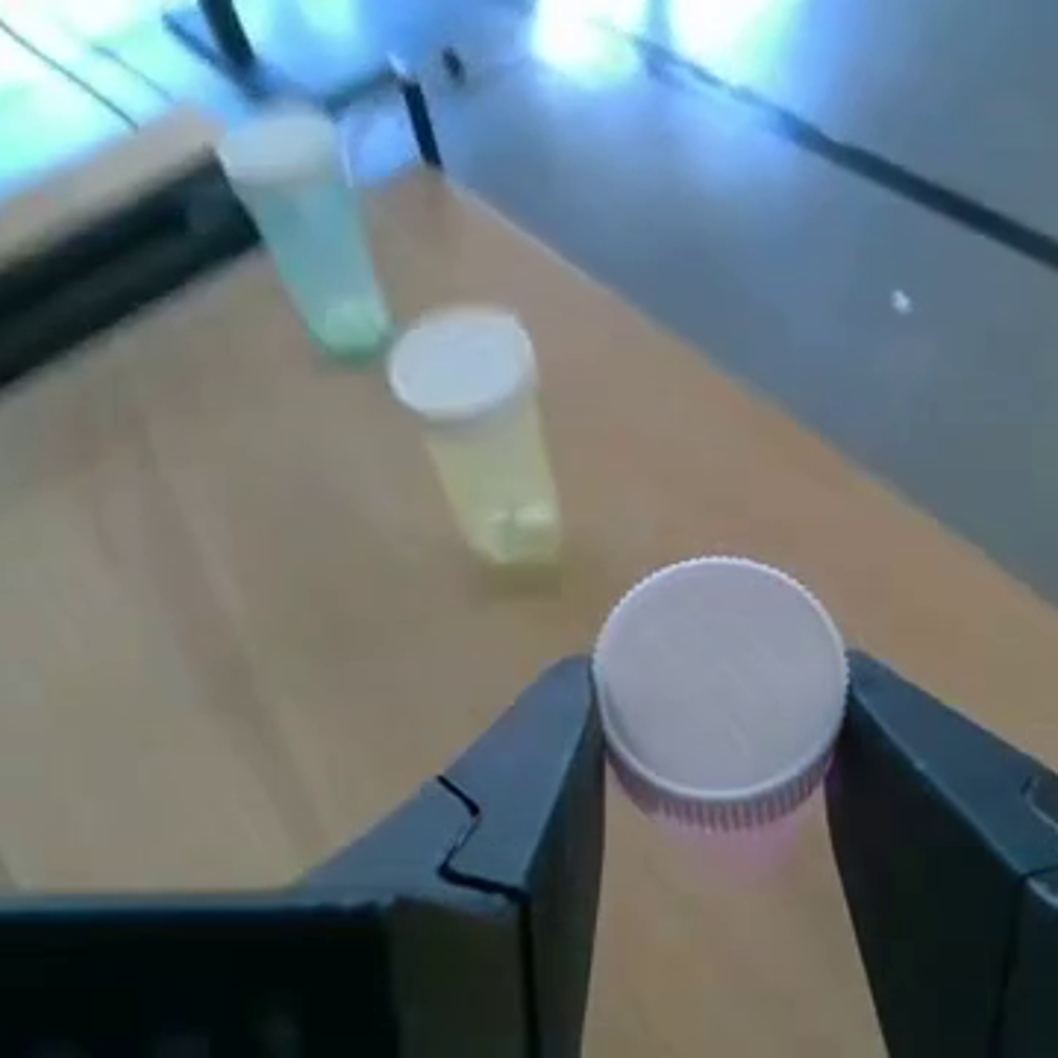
Query: Scrolling through this picture from its lower end, which of the cap at (715, 800) or the green bottle at (307, 239) do you come across first?
Result: the cap
Query: Reading the scene right to left like a line of text, which comes first, the green bottle at (307, 239) or the pink medicine bottle at (718, 706)?
Result: the pink medicine bottle
Query: To centre the cap at (715, 800) by trimming the frame, which side should I trim, right or left?
Result: left
Query: In the camera's view, should the gripper head left or right to get from the green bottle at (307, 239) to the yellow bottle at (477, 442)?
Result: right
Query: Which way should the camera pan to push the cap at (715, 800) out of the frame as quickly as possible: left or right?
Result: left
Query: If the yellow bottle at (477, 442) tows the pink medicine bottle at (718, 706) behind it, which way is the pair heading in the image, right or left?
Result: left
